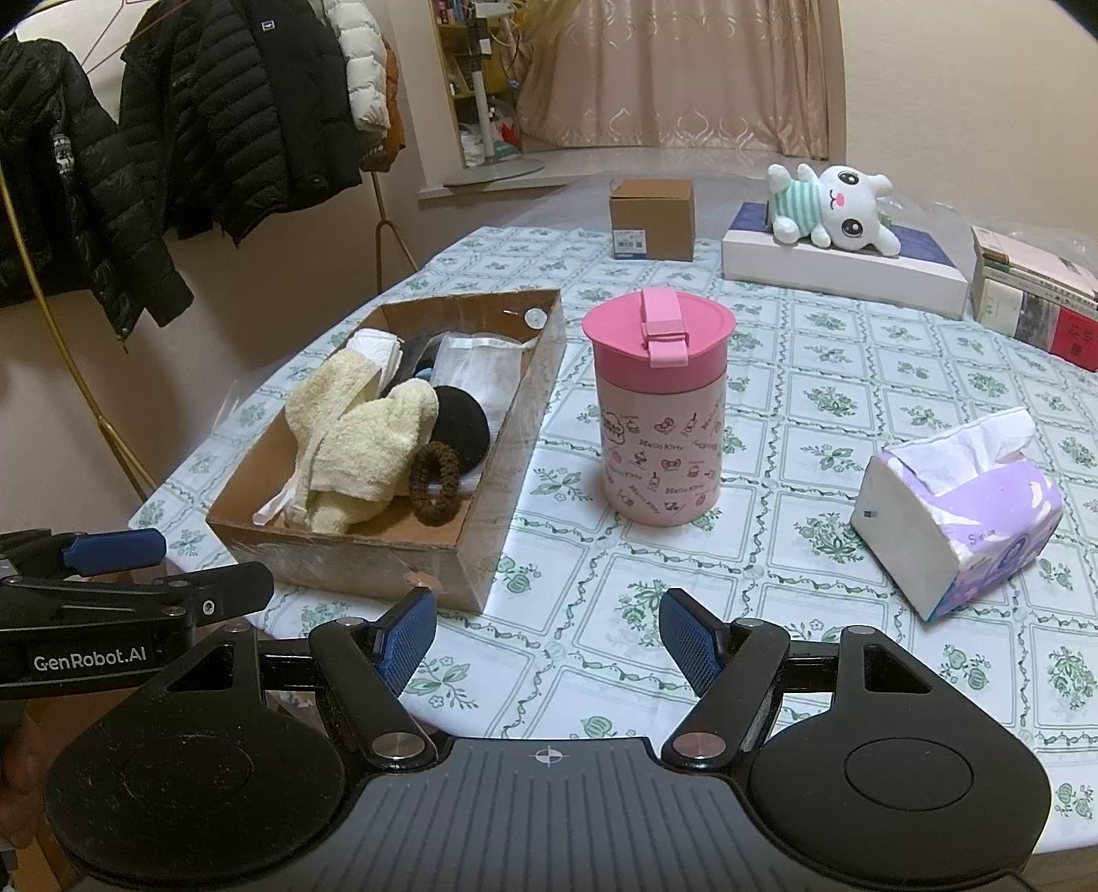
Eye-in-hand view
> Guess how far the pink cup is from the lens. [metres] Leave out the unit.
0.260
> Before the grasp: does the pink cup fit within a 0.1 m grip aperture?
Yes.
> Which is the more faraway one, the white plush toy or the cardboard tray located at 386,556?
white plush toy
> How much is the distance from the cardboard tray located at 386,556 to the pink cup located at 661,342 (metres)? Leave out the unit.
0.194
